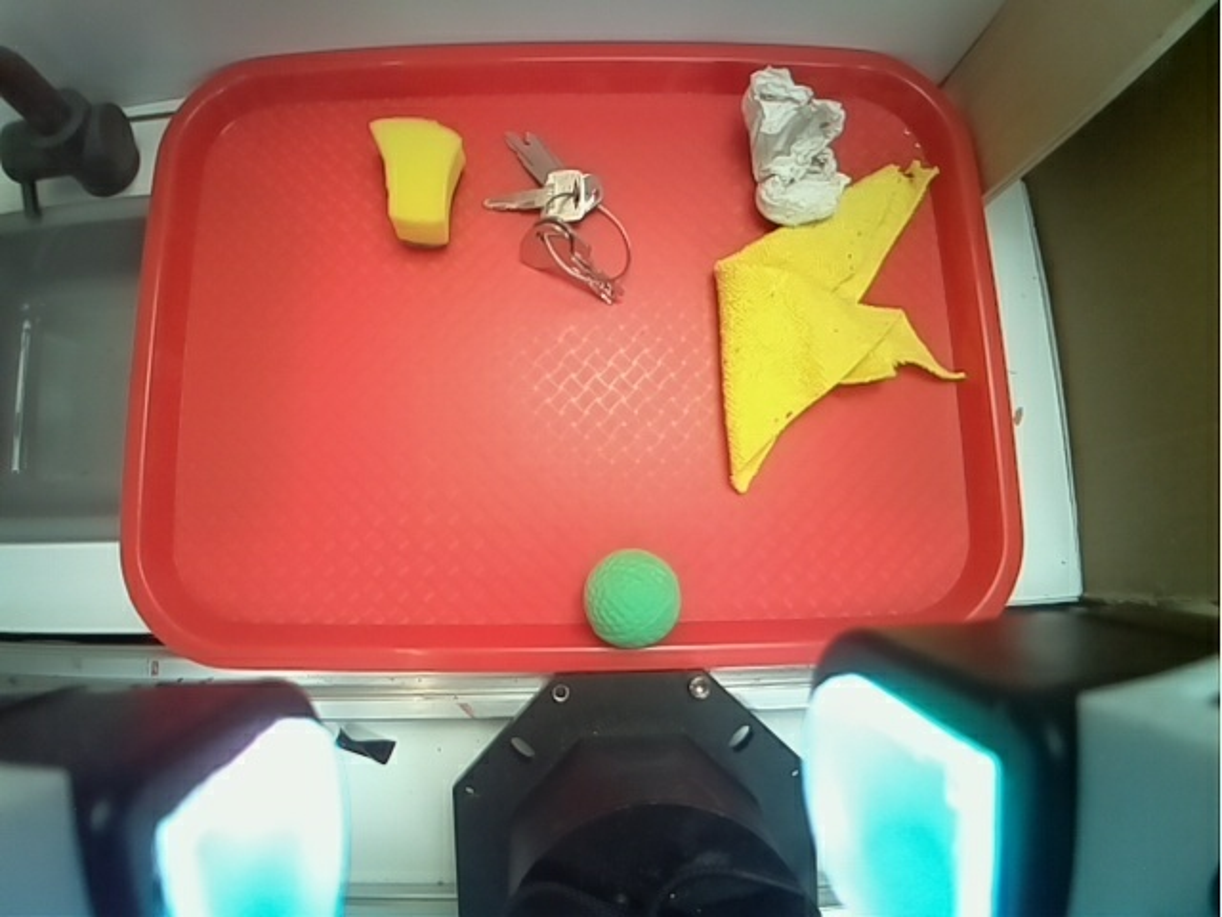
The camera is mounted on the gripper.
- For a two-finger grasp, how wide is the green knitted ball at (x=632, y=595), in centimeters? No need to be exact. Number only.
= 4
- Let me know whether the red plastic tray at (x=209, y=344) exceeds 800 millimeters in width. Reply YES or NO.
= NO
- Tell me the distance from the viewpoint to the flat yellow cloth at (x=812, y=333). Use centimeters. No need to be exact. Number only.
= 29
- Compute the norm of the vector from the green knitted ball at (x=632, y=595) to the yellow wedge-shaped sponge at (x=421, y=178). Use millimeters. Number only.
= 211
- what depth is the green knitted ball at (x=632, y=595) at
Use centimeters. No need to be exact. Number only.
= 25
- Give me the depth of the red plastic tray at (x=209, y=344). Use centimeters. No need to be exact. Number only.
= 30
